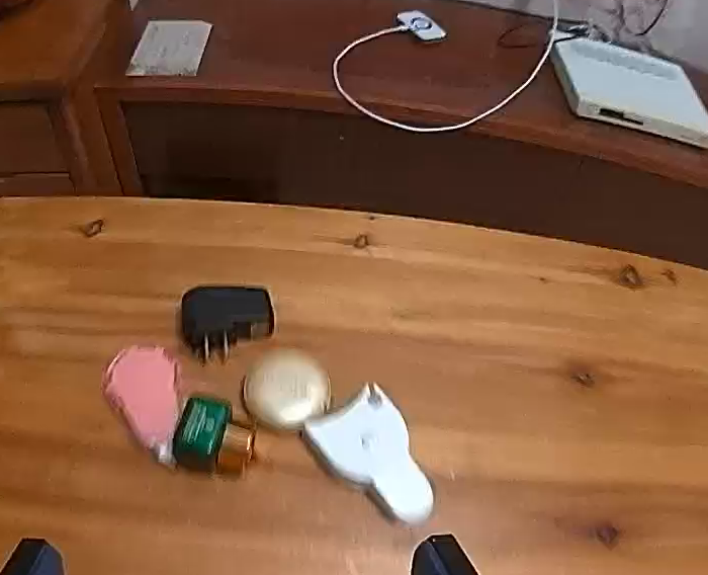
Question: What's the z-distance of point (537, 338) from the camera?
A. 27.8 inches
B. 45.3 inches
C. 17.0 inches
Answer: C

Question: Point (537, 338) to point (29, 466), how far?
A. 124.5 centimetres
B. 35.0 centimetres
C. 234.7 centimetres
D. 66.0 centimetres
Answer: B

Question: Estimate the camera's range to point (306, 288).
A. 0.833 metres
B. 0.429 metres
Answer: B

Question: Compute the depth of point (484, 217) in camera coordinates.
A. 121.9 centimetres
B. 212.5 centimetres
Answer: A

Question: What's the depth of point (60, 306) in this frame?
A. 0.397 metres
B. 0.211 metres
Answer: A

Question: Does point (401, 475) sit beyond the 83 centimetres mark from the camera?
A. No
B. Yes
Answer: A

